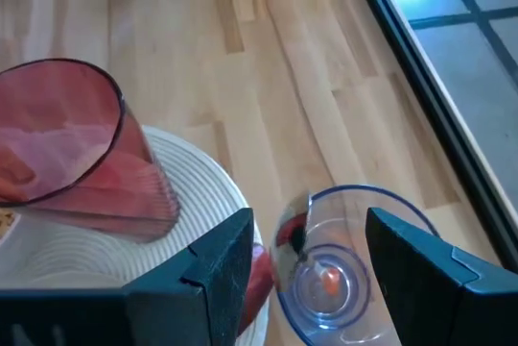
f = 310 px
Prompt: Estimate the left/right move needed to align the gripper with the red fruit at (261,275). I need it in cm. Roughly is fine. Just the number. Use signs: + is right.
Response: -3

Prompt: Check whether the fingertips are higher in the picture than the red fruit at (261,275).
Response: yes

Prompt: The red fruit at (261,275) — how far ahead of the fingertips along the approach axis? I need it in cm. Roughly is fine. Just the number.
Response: 10

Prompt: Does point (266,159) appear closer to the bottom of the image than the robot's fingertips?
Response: no

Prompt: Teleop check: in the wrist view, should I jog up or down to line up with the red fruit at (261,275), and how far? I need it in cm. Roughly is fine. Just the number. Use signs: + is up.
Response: -10

